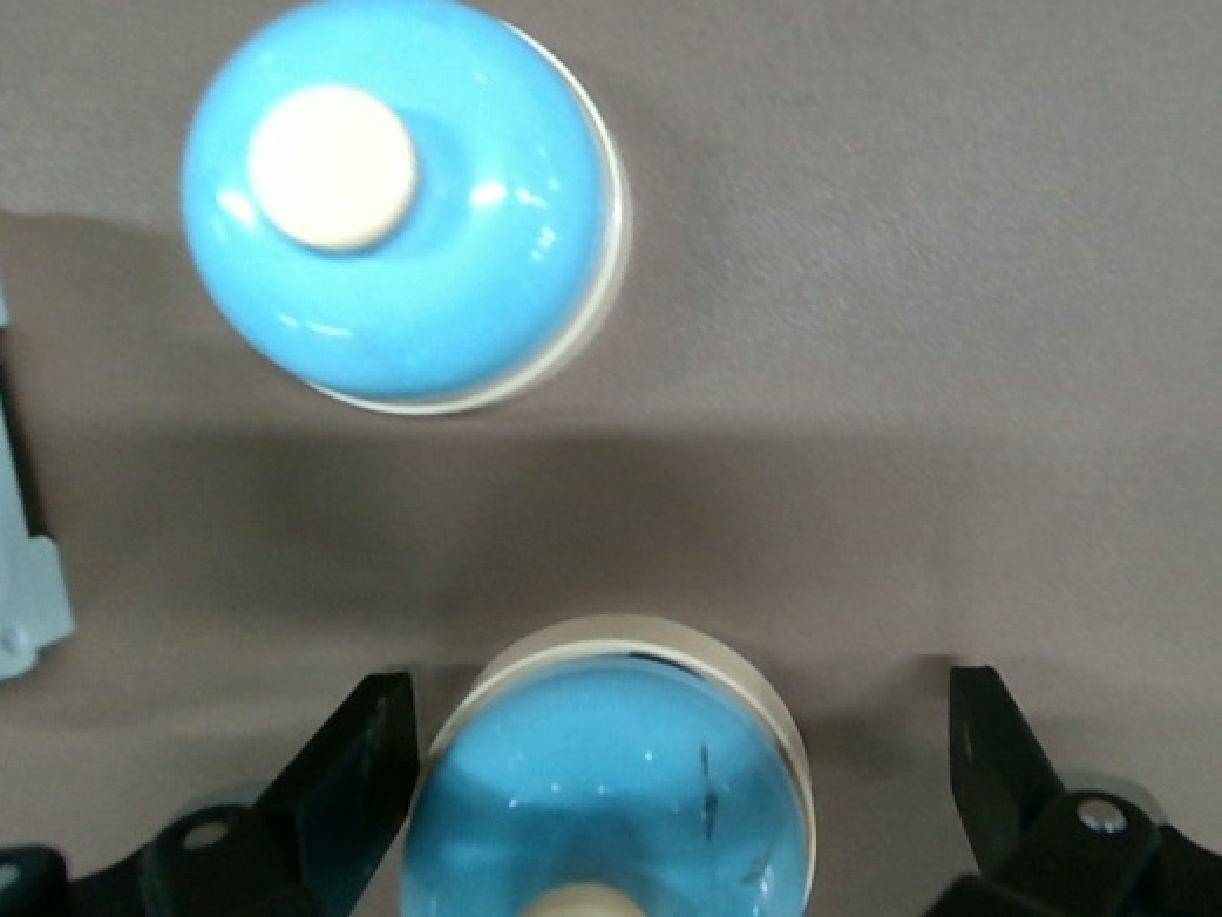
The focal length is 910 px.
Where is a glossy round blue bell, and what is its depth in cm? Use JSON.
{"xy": [411, 223], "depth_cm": 11.2}
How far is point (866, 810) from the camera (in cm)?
15.2
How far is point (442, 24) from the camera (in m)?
0.120
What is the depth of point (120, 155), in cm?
14.8
